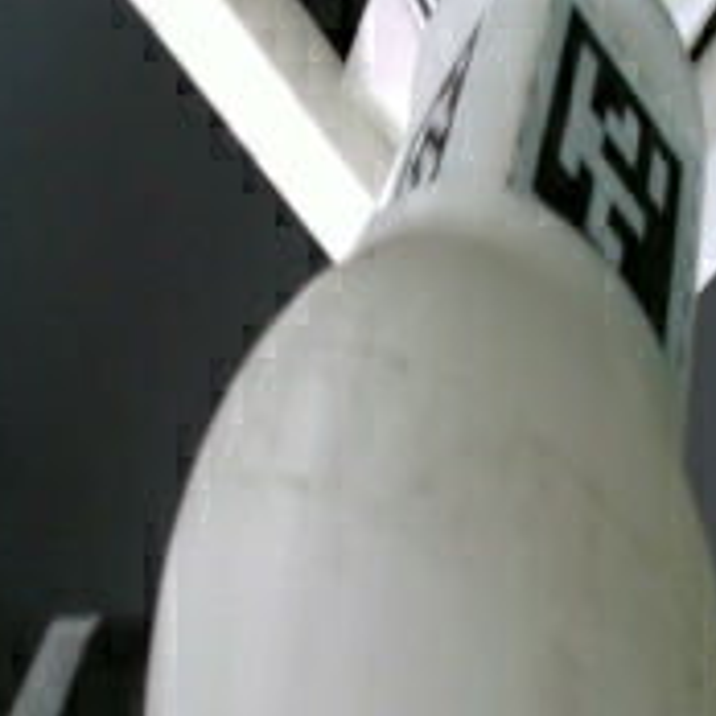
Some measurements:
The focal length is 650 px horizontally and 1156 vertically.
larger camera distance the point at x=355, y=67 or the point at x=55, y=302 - The point at x=55, y=302.
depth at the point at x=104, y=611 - 14.7 in.
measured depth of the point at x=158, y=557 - 13.7 in.
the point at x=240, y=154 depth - 9.8 in.
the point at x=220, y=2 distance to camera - 7.7 in.
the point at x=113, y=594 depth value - 14.4 in.
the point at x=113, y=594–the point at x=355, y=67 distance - 9.4 in.
